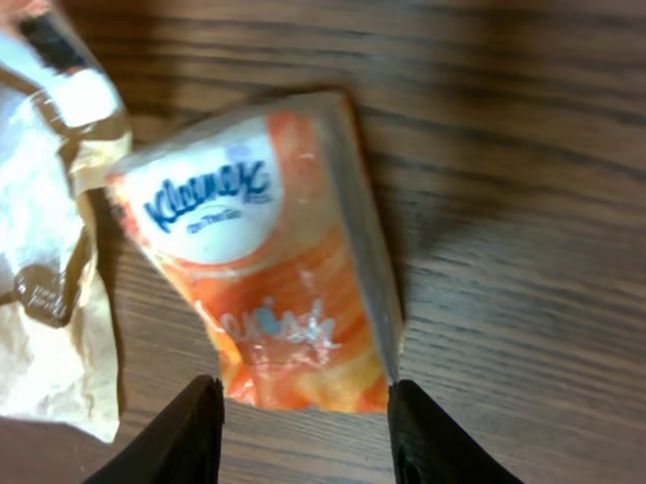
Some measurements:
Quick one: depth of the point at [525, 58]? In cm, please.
8.5 cm.

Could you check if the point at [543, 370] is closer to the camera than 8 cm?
No.

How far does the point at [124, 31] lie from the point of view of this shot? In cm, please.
10.2 cm.

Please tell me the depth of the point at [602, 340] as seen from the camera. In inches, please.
4.4 in.

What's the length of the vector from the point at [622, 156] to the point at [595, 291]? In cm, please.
3.4 cm.

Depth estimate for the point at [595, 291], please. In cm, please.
10.5 cm.

